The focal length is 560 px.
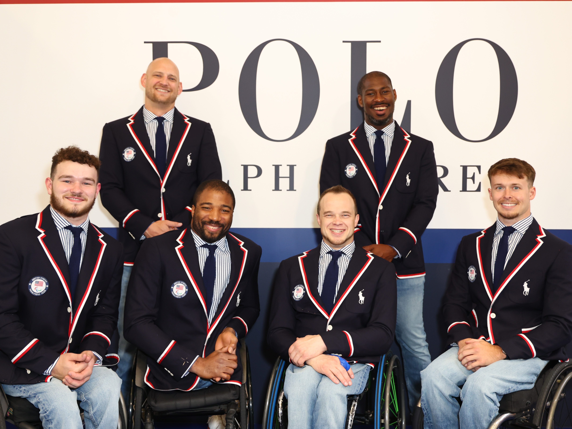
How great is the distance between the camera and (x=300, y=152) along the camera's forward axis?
3774 mm

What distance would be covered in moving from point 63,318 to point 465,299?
2.00 m

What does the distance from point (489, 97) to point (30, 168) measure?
3131 millimetres

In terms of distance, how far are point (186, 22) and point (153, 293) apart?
6.36ft

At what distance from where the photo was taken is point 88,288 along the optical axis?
8.50ft

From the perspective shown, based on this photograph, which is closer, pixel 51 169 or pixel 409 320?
pixel 51 169

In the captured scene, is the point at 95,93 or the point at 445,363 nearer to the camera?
the point at 445,363

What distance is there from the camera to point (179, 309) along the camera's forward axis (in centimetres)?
275

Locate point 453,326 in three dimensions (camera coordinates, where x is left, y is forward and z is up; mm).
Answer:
(-844, 2833, -564)

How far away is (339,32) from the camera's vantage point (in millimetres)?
3710

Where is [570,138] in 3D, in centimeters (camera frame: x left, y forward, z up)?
(-189, 374, 50)

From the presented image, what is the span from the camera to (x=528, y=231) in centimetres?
283

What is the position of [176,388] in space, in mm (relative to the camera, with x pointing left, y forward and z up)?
(514, 2631, -818)

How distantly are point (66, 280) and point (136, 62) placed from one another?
5.89ft

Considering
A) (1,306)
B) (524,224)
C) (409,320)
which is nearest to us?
(1,306)

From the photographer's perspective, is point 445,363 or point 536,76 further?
point 536,76

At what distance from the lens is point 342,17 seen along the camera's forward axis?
3708mm

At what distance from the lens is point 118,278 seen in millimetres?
2771

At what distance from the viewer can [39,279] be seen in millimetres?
2480

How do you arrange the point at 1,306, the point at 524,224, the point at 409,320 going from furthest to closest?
the point at 409,320 → the point at 524,224 → the point at 1,306

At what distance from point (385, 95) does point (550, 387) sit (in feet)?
5.91

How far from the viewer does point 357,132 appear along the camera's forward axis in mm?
3437

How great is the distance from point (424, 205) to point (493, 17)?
1.42 metres
